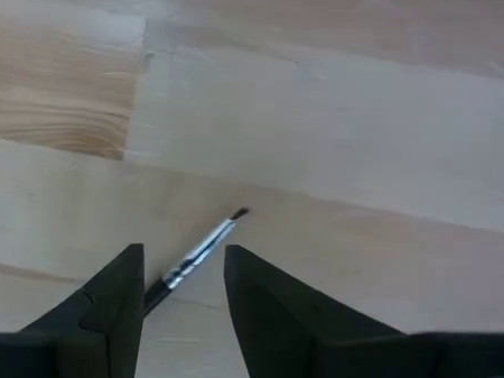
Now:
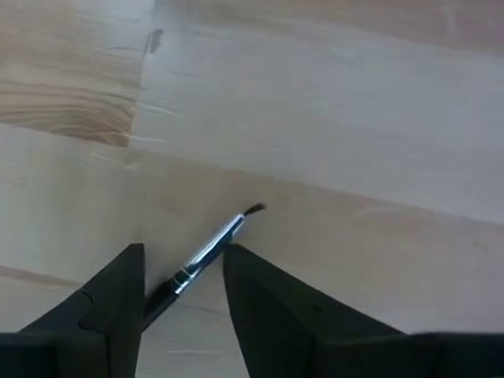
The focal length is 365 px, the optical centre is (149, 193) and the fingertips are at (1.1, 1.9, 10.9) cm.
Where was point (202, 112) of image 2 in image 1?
[188, 128]
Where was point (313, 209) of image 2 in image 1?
[293, 212]
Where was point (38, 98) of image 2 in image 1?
[43, 117]
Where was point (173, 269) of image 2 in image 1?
[167, 266]
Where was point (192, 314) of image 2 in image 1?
[185, 308]
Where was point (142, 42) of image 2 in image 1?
[134, 64]
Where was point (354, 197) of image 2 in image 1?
[335, 203]
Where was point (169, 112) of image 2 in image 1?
[160, 128]
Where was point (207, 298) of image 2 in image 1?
[199, 293]
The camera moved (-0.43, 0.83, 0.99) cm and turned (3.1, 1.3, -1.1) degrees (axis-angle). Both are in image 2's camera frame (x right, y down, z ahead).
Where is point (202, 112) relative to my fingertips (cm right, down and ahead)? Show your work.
Match in image 1: (188, 128)
Lens distortion: small
Corrected for the turn = (188, 128) rotated by (-3.1, -1.3, 1.1) degrees = (180, 149)
Parallax in y = 149 - 112 = 37 px
Pixels from centre = 149 - 193 = -44 px
Depth = (focal length × move down - pixels from centre × move ahead) / parallax = (365 × 0.83 - (-44) × 0.99) / 37 = (302.95 - (-43.56)) / 37 = 346.51 / 37 = 9.4 cm
Right of the camera = (x - centre x) × depth / focal length = (202 - 149) × 9.4 / 365 = 1.4 cm
Down from the camera = (y - centre y) × depth / focal length = (112 - 193) × 9.4 / 365 = -2.1 cm
From the fingertips = (right, down, depth) - fingertips = (1.4, -2.1, 9.4) - (1.1, 1.9, 10.9) = (0.3, -4.0, -1.5) cm
Is that point where the fingertips would close? no
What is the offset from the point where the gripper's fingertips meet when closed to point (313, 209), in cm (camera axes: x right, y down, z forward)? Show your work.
Match in image 1: (293, 212)
Lens distortion: small
Corrected for the turn = (293, 212) rotated by (-3.1, -1.3, 1.1) degrees = (284, 234)
Parallax in x = 284 - 313 = -29 px
Pixels from centre = 284 - 149 = 135 px
Depth = (focal length × move right - pixels from centre × move ahead) / parallax = (365 × (-0.43) - 135 × 0.99) / (-29) = (-156.95 - 133.65) / (-29) = -290.6 / (-29) = 10.0 cm
Right of the camera = (x - centre x) × depth / focal length = (313 - 149) × 10.0 / 365 = 4.5 cm
Down from the camera = (y - centre y) × depth / focal length = (209 - 193) × 10.0 / 365 = 0.4 cm
From the fingertips = (right, down, depth) - fingertips = (4.5, 0.4, 10.0) - (1.1, 1.9, 10.9) = (3.4, -1.5, -0.9) cm
Is that point where the fingertips would close? maybe
